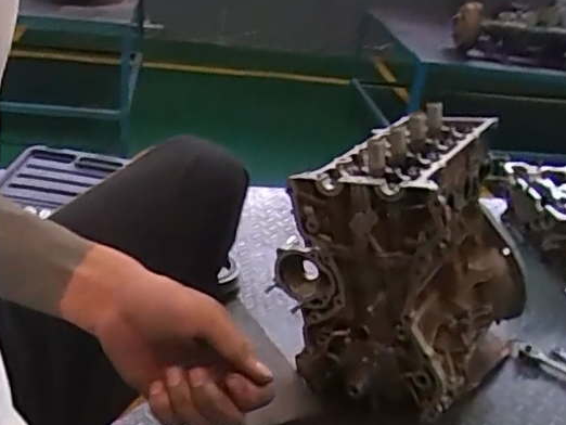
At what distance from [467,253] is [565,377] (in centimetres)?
30.6

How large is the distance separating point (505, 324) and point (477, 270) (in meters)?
0.223

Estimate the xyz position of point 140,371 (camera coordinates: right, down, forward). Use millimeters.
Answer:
(-98, 109, 448)

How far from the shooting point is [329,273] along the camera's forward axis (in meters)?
0.994

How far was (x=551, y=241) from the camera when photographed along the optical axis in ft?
4.716

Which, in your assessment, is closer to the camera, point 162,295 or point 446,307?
point 162,295

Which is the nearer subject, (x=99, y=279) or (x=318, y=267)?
(x=99, y=279)

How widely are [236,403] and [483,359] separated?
88.4 cm

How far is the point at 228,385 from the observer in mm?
431

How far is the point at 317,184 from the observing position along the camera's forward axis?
38.07 inches

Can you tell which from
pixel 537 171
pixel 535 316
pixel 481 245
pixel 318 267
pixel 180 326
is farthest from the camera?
pixel 537 171

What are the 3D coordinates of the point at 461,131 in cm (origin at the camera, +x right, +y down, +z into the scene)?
(31.3, -14.2, 116.3)

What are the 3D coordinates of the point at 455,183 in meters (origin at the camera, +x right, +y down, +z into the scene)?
(0.283, -0.047, 1.081)

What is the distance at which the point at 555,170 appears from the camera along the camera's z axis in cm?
166.8

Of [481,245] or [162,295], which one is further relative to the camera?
[481,245]

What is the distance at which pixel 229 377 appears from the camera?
43.3 cm

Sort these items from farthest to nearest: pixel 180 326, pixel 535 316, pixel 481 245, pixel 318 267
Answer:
pixel 535 316
pixel 481 245
pixel 318 267
pixel 180 326

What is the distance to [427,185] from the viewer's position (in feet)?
2.855

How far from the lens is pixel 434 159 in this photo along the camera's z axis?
0.998 m

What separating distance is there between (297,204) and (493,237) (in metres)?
0.420

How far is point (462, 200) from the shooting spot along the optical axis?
106.3 cm

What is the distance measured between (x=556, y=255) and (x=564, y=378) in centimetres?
35.0

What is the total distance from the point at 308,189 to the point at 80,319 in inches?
21.47
